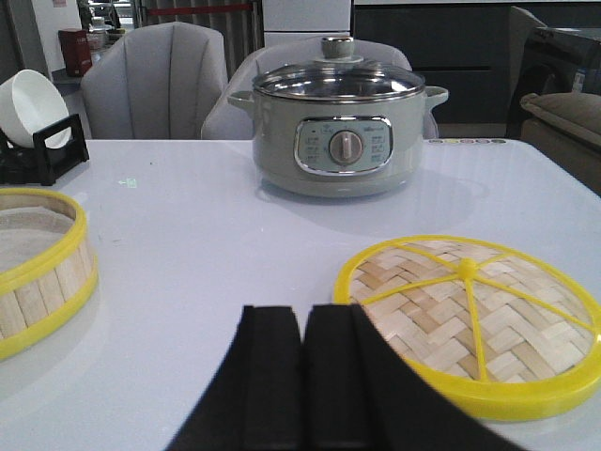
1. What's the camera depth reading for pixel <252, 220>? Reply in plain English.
About 576 mm.
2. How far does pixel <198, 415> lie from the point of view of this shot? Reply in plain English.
77 mm or so.
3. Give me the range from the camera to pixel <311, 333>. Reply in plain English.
Its depth is about 106 mm.
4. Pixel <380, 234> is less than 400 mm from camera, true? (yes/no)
no
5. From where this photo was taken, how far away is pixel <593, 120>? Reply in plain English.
1293 mm, roughly.
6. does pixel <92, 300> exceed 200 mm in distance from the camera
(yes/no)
yes
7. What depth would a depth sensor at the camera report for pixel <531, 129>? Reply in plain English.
Approximately 1579 mm.
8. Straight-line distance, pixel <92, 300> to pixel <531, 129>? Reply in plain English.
I get 1555 mm.
